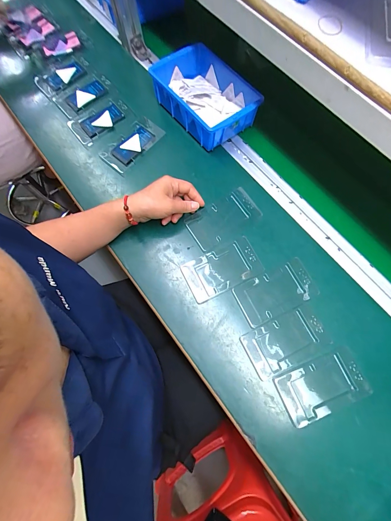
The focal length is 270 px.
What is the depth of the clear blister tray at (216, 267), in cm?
46.8
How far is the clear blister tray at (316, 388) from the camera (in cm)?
41.0
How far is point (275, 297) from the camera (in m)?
0.450
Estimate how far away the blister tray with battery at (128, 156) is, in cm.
55.0
